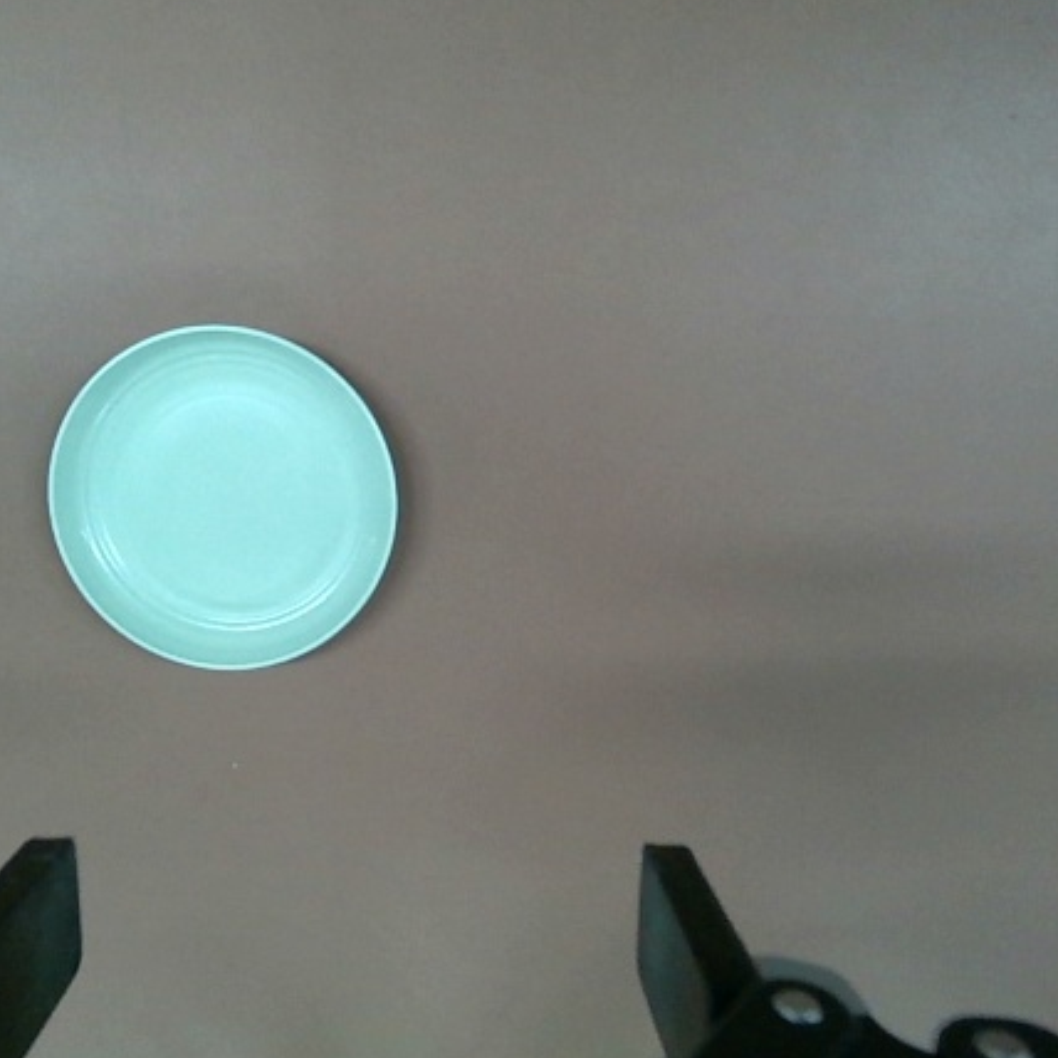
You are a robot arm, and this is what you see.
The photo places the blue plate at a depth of 564 mm.
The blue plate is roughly 198 mm across.
